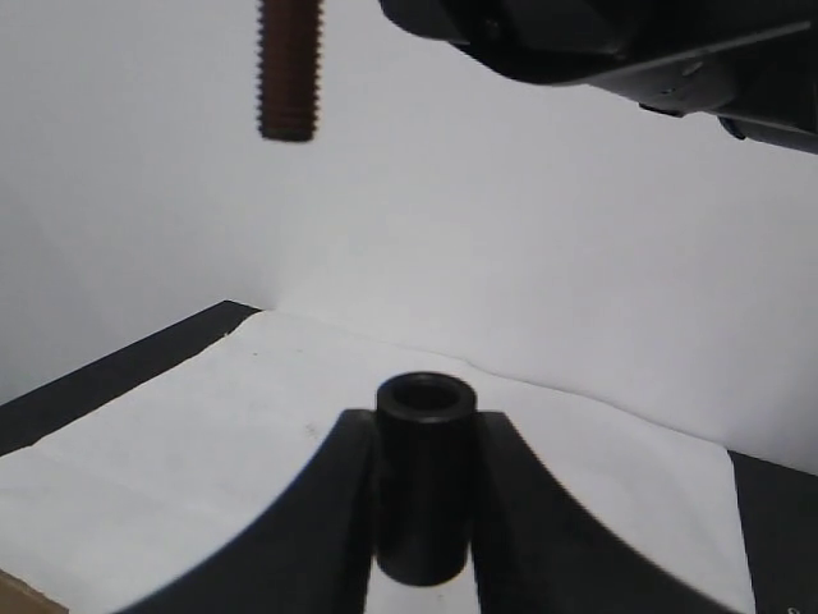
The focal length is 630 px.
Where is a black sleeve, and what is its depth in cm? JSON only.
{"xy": [424, 491], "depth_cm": 10.2}
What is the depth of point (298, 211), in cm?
78.6
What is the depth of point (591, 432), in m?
0.67
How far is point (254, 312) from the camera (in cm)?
85.6
